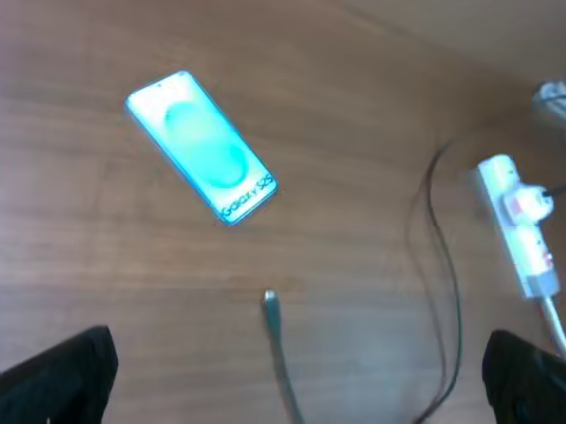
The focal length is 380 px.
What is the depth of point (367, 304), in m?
0.392
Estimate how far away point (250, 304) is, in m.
0.334
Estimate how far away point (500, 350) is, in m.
0.089
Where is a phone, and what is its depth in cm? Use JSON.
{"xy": [185, 124], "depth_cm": 34.8}
